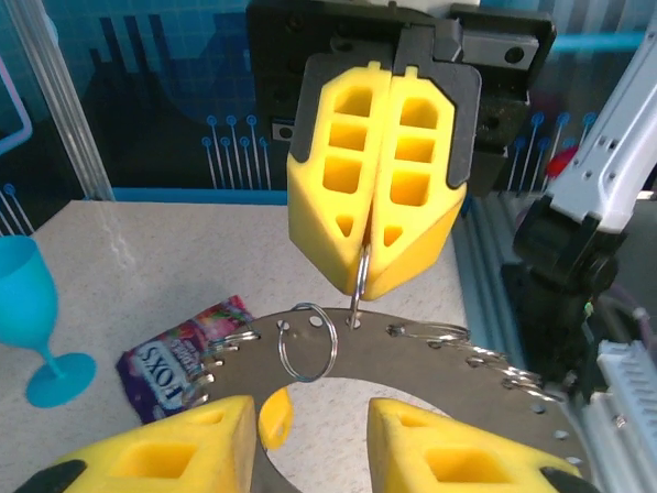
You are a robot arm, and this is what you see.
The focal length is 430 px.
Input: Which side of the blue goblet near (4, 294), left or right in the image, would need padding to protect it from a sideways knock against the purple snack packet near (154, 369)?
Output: right
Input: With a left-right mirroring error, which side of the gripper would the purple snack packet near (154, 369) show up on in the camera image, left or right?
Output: right
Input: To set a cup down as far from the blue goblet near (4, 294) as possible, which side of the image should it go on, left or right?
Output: right
